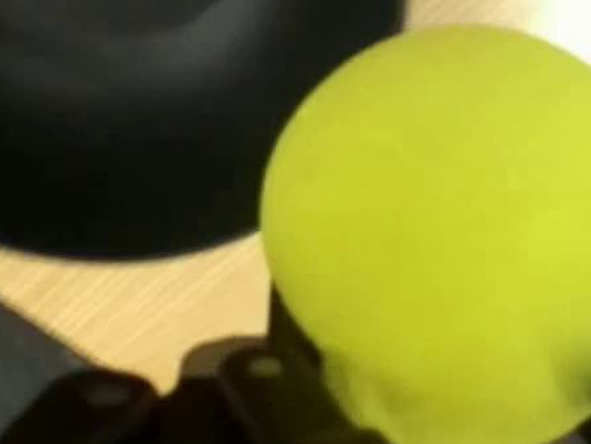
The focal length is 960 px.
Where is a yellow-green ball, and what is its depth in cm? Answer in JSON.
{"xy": [468, 217], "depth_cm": 12.8}
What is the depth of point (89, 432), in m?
0.107
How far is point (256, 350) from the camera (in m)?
0.125
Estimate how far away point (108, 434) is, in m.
0.106
